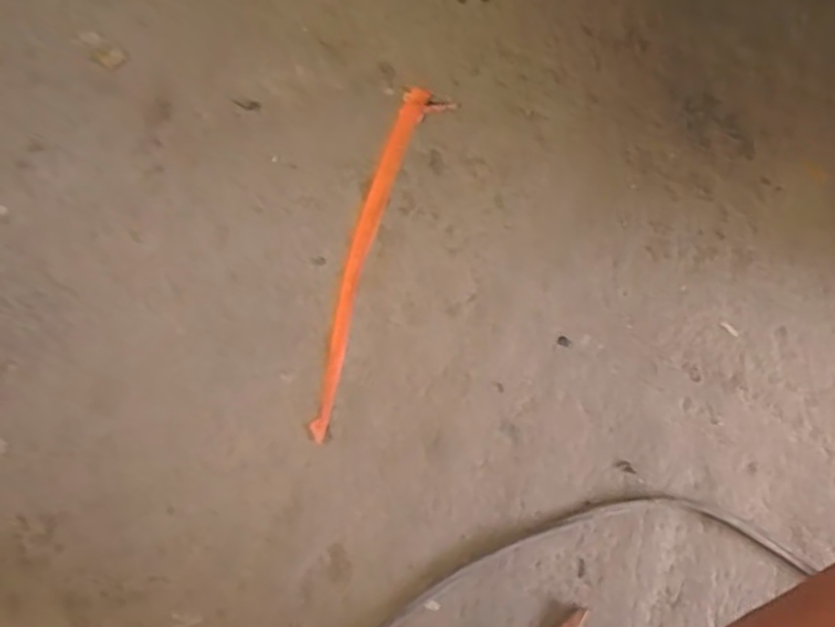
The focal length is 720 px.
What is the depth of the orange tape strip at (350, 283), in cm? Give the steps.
Edge pixels: (435, 98), (309, 438)
Real span ≈ 33.2 cm
Span in pixels = sqrt((435 - 309)^2 + (438 - 98)^2) = 363 px
Depth = focal length * real span / span in pixels = 720 * 33.2 / 363 = 65.9 cm
